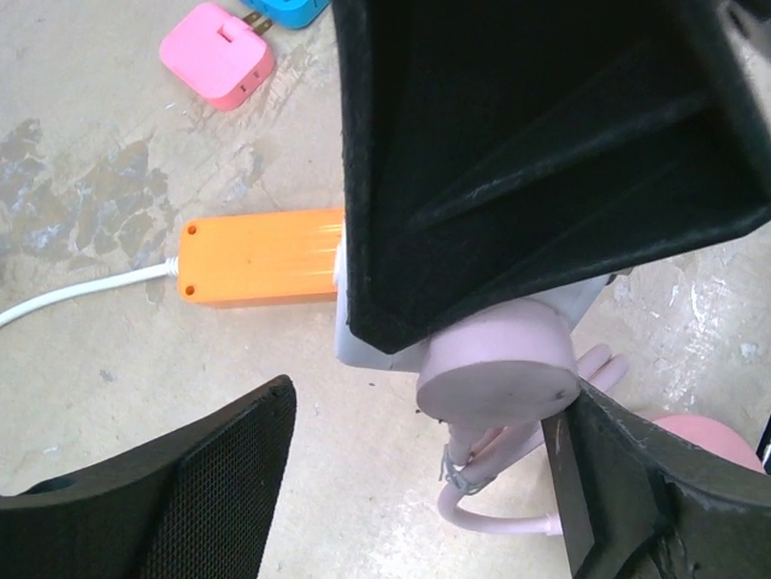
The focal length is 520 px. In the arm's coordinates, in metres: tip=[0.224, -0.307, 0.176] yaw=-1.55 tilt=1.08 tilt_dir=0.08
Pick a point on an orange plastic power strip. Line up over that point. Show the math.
Orange plastic power strip: pixel (255, 258)
Where the gripper would land: (425, 379)
Offset right in the image ≈ -0.118 m
Offset up in the image ≈ 0.077 m
Image right, in the arm's axes = (cos(yaw), sin(yaw)) = (cos(-1.55), sin(-1.55)) = (0.021, -1.000)
Image up, in the arm's axes = (-sin(yaw), cos(yaw)) = (1.000, 0.021)
Move = offset right × image right + offset up × image up = -0.118 × (0.021, -1.000) + 0.077 × (1.000, 0.021) = (0.075, 0.120) m
Target = tip + move = (0.224, -0.307) + (0.075, 0.120) = (0.299, -0.187) m
Distance to move = √(0.075² + 0.120²) = 0.142 m
Lined up before the move (within 0.02 m)? 0.142 ≥ 0.02, so no
